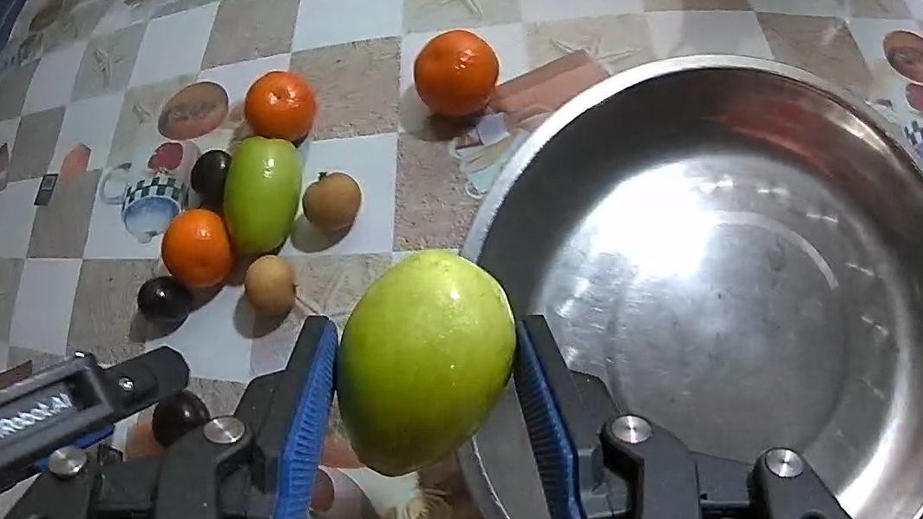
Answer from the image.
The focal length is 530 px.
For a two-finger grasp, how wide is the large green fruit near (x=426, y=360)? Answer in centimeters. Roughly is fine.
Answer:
about 4 centimeters
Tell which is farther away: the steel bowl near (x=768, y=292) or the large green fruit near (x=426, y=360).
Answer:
the steel bowl
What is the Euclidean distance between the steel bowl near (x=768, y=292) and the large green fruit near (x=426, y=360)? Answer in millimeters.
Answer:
about 170 millimeters
